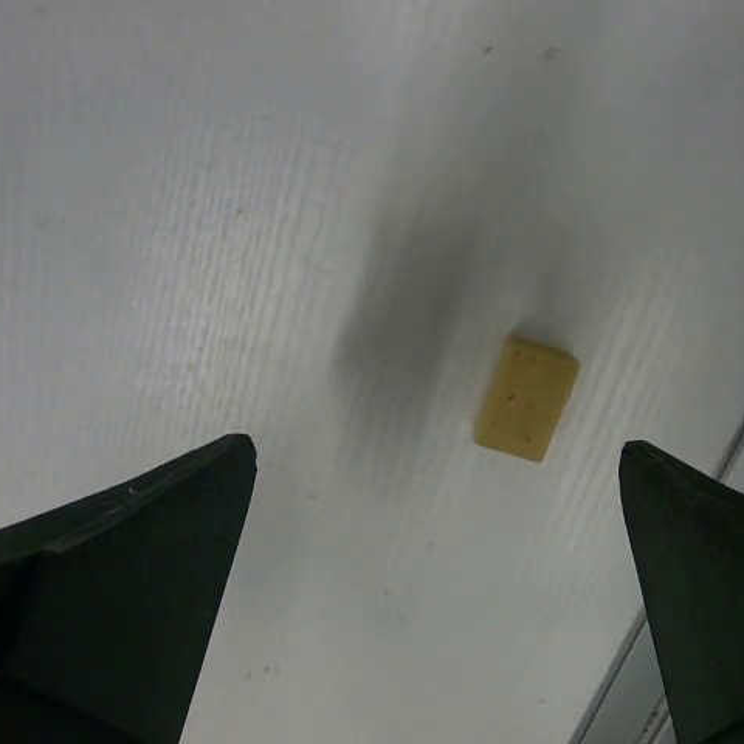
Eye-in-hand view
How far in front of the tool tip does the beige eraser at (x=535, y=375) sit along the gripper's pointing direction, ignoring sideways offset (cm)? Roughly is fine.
3 centimetres
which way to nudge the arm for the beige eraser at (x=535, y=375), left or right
right
